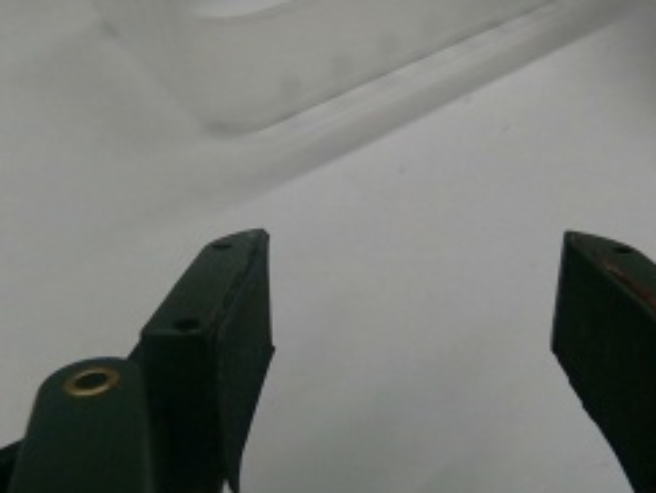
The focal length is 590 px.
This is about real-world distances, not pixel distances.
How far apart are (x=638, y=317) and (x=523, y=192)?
0.471 ft

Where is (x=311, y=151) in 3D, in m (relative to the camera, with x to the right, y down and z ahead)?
(-0.006, -0.037, 0.226)

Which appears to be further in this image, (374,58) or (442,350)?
(374,58)

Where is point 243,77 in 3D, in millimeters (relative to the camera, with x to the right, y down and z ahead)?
(-30, -60, 212)

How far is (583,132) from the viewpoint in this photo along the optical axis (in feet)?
0.773

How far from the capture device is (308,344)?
17.2 cm

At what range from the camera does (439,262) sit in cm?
19.1

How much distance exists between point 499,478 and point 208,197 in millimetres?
131

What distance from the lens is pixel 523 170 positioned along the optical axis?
0.221 metres

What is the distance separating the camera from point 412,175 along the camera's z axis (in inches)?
8.58

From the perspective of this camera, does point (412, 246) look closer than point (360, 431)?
No

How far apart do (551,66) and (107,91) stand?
197 millimetres

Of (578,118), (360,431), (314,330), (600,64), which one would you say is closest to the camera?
(360,431)

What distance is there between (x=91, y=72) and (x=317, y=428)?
0.620 ft

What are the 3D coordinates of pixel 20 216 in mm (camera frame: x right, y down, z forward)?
(-104, -10, 204)

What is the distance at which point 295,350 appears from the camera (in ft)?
0.559

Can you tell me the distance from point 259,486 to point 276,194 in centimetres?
10.1

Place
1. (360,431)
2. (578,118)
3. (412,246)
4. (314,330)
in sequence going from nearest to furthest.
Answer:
(360,431), (314,330), (412,246), (578,118)

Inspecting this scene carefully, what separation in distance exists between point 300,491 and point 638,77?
0.768 feet

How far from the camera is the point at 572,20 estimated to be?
293 mm

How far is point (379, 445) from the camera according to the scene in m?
0.152

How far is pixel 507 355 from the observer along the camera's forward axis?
16.9cm
